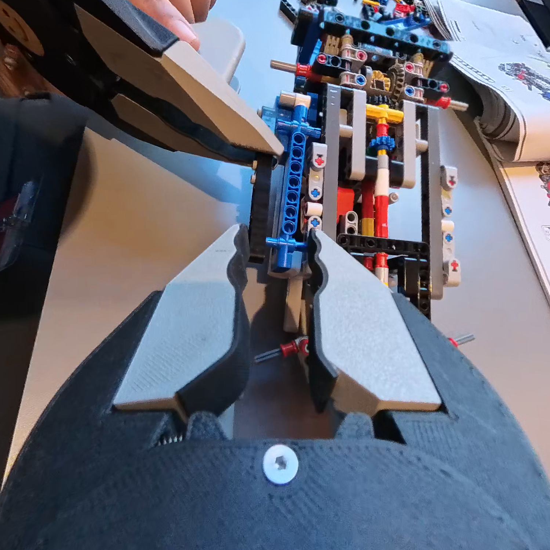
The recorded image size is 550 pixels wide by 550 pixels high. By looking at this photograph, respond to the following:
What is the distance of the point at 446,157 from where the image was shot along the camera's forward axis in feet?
0.932

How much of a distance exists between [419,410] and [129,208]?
0.194 meters

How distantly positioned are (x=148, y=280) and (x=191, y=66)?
0.116 m

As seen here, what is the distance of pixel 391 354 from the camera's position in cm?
7.5

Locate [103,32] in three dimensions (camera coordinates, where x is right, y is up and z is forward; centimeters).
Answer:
(-7.1, 10.1, 11.9)

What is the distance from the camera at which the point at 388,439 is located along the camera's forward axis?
2.51 inches

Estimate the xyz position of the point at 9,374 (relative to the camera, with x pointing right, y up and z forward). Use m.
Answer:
(-0.199, -0.074, 0.229)

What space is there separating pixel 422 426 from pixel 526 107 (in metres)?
0.342

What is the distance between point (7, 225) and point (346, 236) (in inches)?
9.24

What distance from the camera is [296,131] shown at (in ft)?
0.505

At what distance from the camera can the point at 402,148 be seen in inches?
6.41

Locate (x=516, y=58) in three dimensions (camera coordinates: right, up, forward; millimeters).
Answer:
(279, 251, 326)

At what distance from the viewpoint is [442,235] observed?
160 mm

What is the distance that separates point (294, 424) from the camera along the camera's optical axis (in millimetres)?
171

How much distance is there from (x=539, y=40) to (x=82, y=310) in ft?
2.186

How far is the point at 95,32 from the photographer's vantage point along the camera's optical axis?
121 millimetres

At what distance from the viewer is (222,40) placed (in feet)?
0.480

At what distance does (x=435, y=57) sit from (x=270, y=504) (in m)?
0.236
